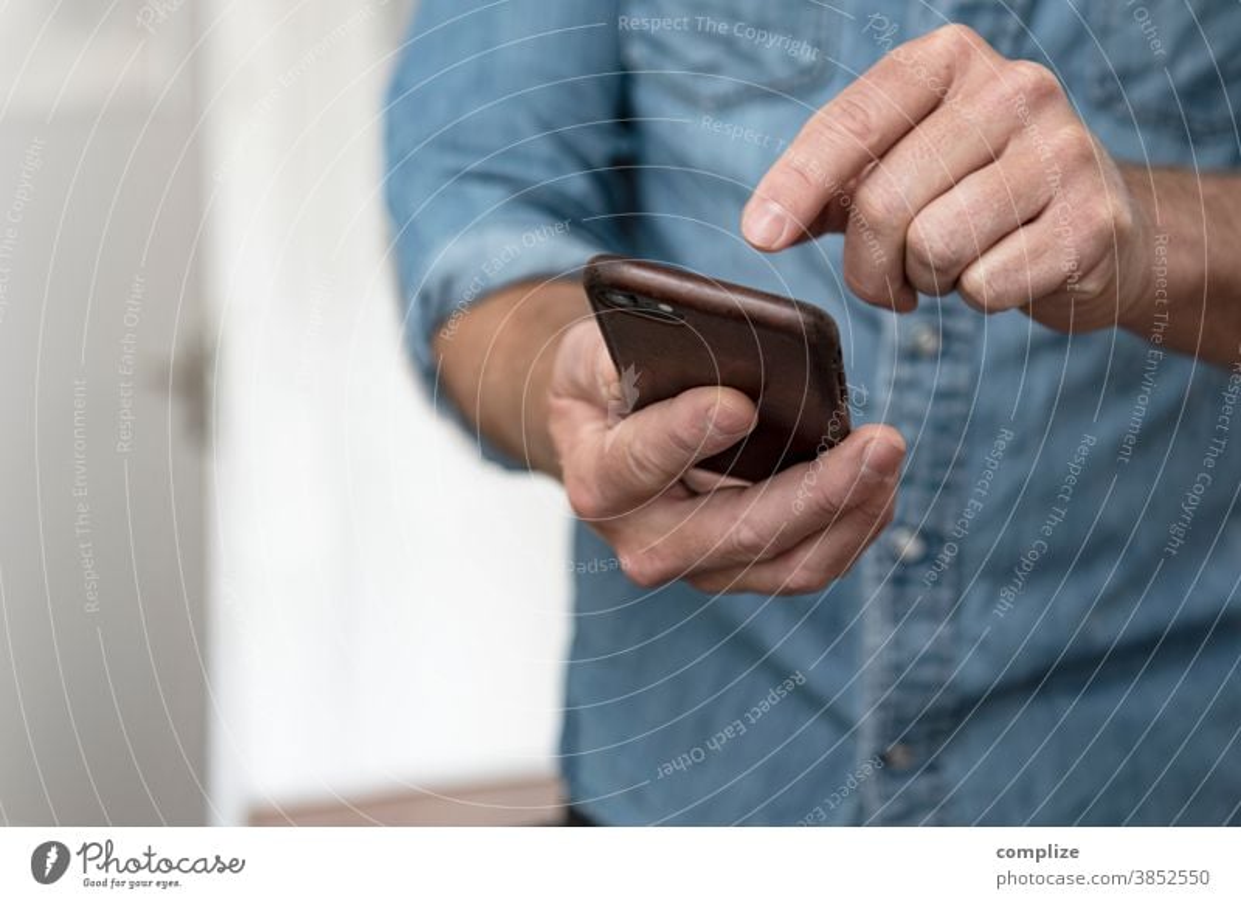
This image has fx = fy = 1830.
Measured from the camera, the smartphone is 0.57 m away.
